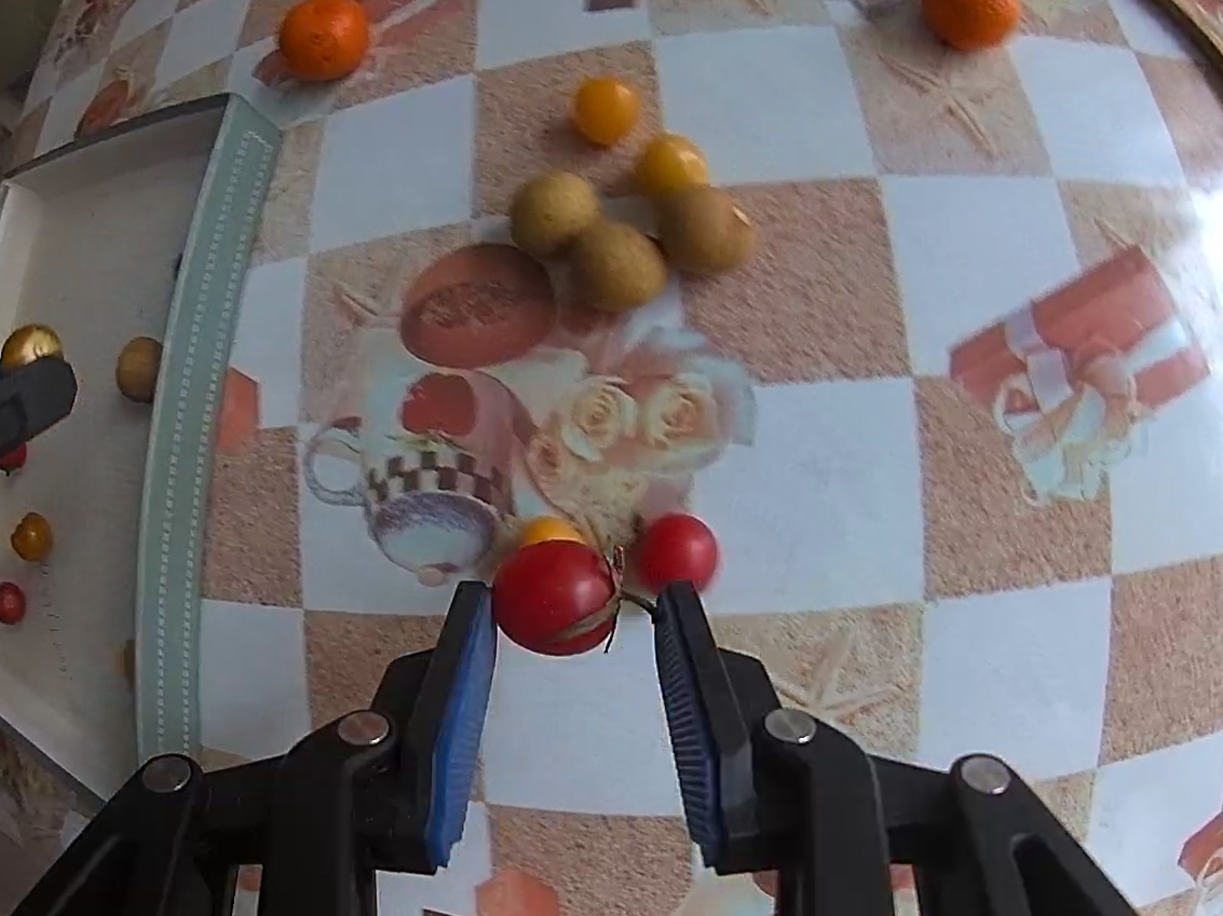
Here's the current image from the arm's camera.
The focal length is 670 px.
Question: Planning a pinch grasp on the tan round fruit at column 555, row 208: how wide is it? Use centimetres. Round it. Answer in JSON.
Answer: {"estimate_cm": 3}

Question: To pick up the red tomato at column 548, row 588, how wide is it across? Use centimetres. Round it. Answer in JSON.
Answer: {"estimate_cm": 2}

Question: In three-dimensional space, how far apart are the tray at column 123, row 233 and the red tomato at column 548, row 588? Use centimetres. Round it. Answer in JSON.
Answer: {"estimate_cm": 29}

